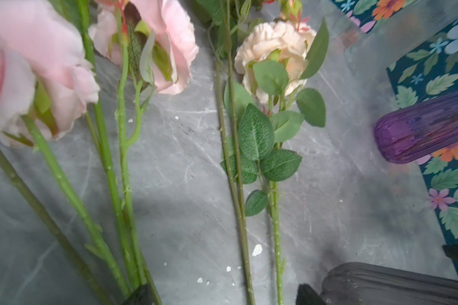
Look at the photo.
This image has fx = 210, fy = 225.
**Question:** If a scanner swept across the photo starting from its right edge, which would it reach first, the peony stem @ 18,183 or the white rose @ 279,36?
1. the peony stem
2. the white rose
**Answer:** 2

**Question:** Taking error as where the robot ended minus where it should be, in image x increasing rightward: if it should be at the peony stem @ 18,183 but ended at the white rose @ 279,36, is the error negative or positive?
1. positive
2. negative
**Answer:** 1

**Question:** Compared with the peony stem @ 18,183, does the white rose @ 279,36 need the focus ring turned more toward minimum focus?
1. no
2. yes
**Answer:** 1

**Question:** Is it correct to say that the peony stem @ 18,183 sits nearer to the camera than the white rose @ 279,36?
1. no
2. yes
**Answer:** 2

